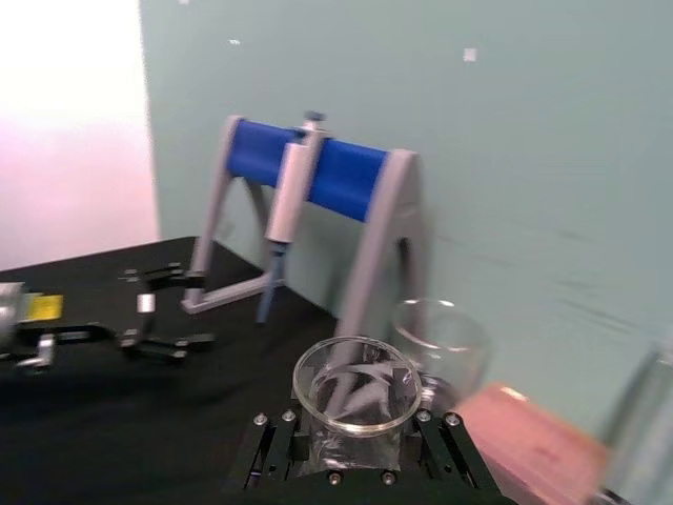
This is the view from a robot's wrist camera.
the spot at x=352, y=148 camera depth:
16.0 inches
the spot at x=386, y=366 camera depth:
6.3 inches
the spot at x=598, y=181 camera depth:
13.1 inches
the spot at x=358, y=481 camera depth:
4.0 inches
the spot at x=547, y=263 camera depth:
14.9 inches
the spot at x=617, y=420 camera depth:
14.3 inches
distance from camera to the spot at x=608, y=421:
14.5 inches
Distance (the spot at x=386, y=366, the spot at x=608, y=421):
12.8 inches
